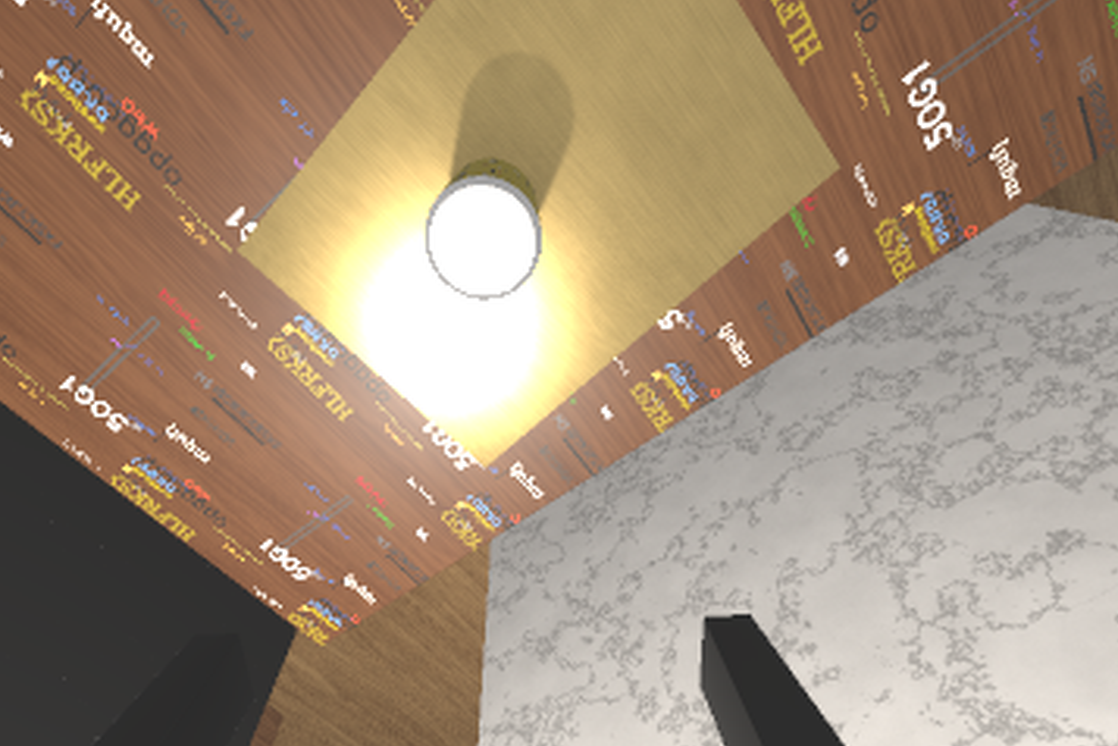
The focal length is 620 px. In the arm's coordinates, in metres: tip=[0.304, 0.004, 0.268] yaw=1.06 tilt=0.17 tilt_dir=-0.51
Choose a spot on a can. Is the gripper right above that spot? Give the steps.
Can: pixel (483, 230)
Where the gripper would land: (506, 246)
Error right in the picture ~ -0.011 m
Error up in the picture ~ 0.010 m
Picture right, in the arm's axes = (cos(yaw), sin(yaw)) = (cos(1.06), sin(1.06)) = (0.489, 0.872)
Picture up, in the arm's axes = (-sin(yaw), cos(yaw)) = (-0.872, 0.489)
Move = error right * picture right + error up * picture up = -0.011 * (0.489, 0.872) + 0.010 * (-0.872, 0.489) = (-0.014, -0.005) m
Target = tip + move = (0.304, 0.004) + (-0.014, -0.005) = (0.290, -0.001) m
Distance to move = sqrt((-0.014)**2 + (-0.005)**2) = 0.015 m
Lined up (within 0.02 m)? 0.015 < 0.02, so yes
